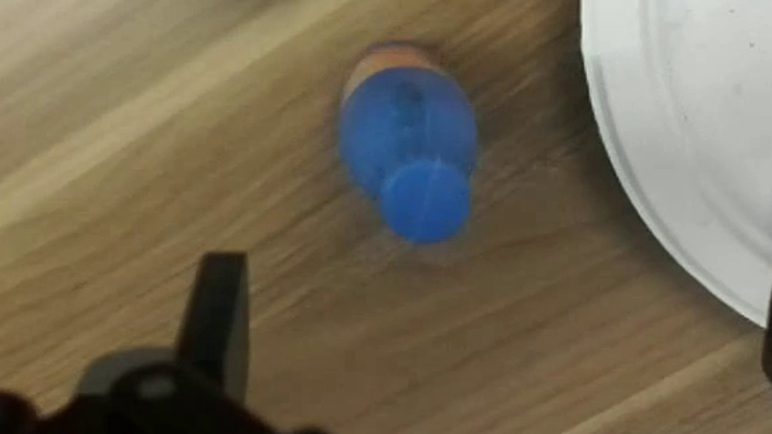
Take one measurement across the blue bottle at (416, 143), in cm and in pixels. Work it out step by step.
Real span ≈ 3.2 cm
Opposite edges: (340, 143), (475, 143)
Span in the image = 475 - 340 = 135 px
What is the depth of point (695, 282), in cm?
29.9
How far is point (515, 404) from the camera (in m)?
0.312
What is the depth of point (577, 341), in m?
0.306
